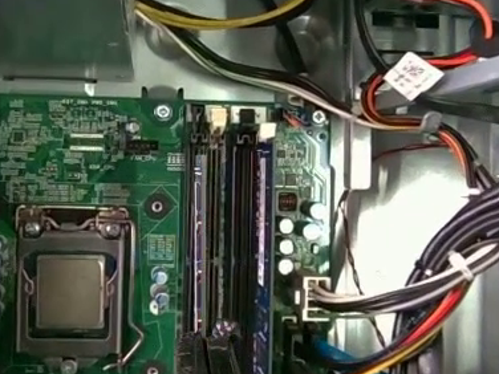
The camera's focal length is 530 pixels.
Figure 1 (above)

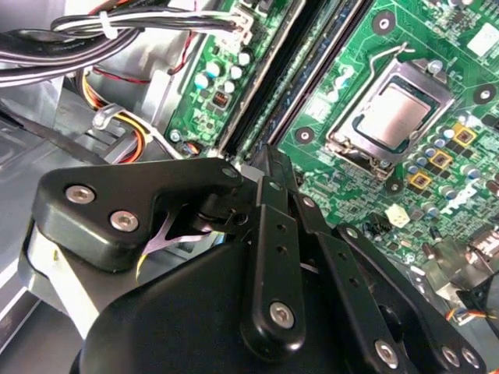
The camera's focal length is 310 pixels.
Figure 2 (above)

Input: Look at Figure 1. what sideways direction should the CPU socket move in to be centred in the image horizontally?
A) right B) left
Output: A) right
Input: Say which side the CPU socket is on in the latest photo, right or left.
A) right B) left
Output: A) right
